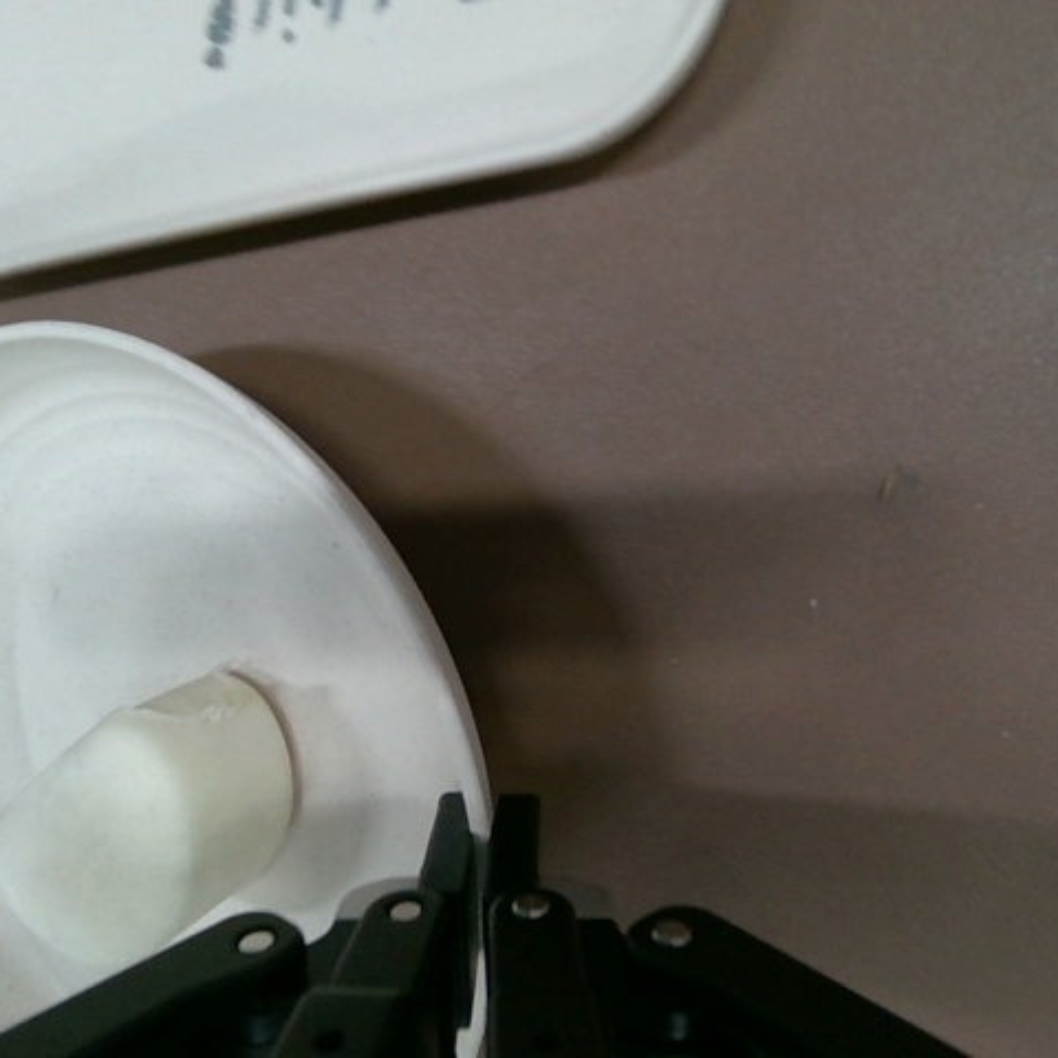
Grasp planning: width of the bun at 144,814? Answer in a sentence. The real-world width of the bun at 144,814 is close to 41 millimeters.
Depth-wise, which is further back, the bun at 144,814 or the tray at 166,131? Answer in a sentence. Of the bun at 144,814 and the tray at 166,131, the more distant from the viewpoint is the tray.
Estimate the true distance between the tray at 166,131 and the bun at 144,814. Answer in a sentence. The bun at 144,814 lies at a distance from the tray at 166,131 of about 145 millimeters.
